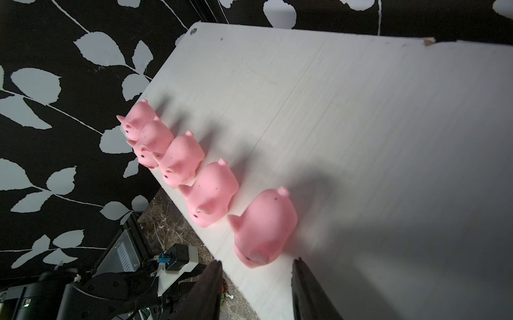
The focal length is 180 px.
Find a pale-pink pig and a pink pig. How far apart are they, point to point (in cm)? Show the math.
Pale-pink pig: pixel (141, 115), depth ≈ 21.5 cm
Pink pig: pixel (264, 227), depth ≈ 9.9 cm
Gap across the image ≈ 16.5 cm
Depth gap = 21.5 − 9.9 = 11.6 cm
Total distance = √(gap across the image² + depth gap²) = √(16.5² + 11.6²) = 20.2 cm
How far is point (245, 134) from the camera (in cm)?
16.0
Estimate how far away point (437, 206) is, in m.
0.09
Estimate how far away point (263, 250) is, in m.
0.10
